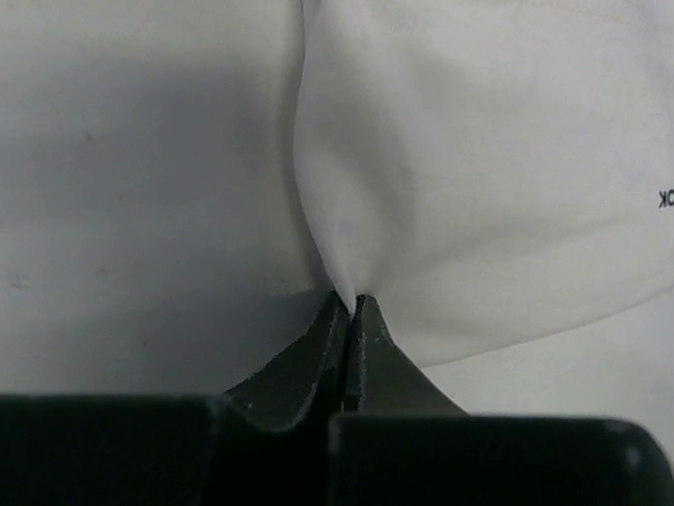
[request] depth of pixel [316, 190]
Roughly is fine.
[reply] 0.14 m
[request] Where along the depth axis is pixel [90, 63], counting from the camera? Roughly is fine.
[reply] 0.11 m
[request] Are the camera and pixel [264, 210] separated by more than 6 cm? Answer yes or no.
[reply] yes
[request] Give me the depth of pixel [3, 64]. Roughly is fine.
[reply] 0.10 m
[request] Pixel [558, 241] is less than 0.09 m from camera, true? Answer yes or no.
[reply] no
